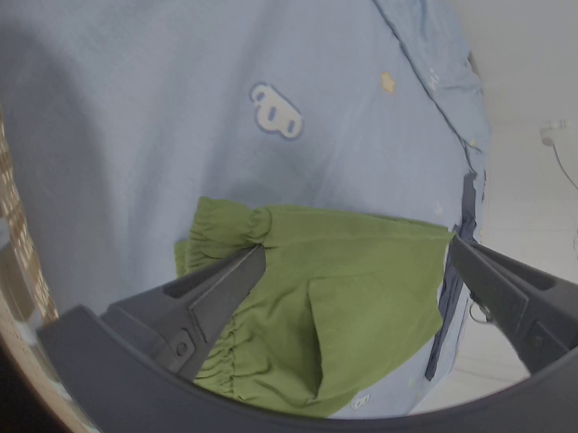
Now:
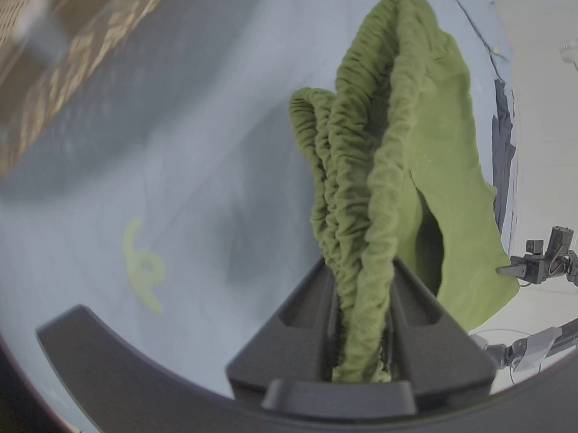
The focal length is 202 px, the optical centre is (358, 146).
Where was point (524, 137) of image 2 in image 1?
[492, 223]
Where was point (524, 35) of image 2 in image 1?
[507, 110]
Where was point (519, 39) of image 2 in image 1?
[500, 113]
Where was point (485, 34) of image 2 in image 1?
[462, 130]
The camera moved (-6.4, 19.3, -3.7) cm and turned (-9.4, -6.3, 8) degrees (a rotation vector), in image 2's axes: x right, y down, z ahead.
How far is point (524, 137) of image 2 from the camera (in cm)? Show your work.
In image 1: (492, 223)
Lens distortion: too large to triangulate
Estimated depth ~ 91.8 cm
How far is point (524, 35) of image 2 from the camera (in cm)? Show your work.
In image 1: (507, 110)
Lens distortion: too large to triangulate
Estimated depth ~ 107.0 cm
